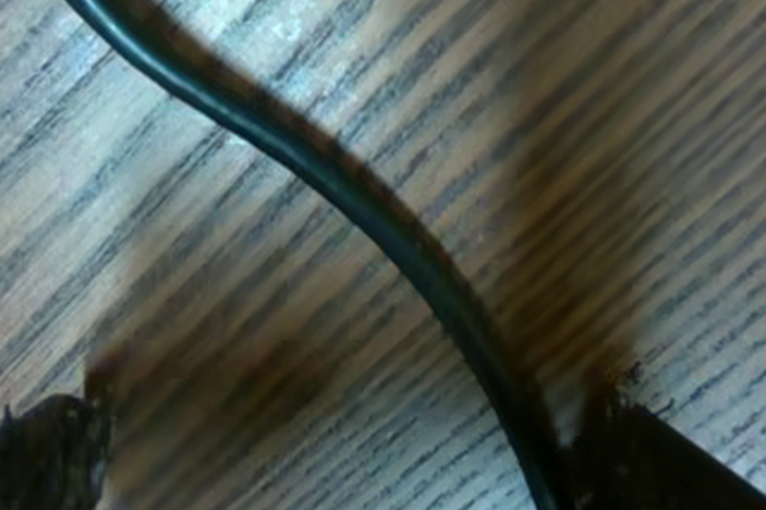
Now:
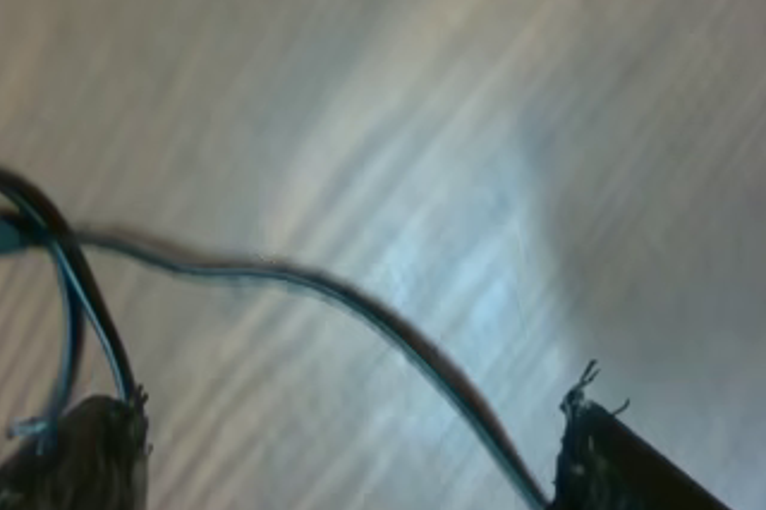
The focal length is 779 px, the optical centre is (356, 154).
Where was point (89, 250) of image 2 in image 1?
out of view
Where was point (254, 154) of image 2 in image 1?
out of view
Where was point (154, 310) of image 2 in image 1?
out of view
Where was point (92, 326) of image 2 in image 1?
out of view
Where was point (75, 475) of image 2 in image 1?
on the gripper
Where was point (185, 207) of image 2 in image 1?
out of view
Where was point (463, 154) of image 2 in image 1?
out of view
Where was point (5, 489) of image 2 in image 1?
on the gripper
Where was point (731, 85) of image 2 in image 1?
out of view
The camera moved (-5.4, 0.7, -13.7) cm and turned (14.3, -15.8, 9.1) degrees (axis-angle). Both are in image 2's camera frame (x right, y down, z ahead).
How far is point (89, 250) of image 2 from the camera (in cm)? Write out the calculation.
Match in image 1: out of view, so can't triangulate
Estimated depth ≈ 28.6 cm
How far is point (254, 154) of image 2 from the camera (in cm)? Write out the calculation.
Match in image 1: out of view, so can't triangulate
Estimated depth ≈ 26.4 cm
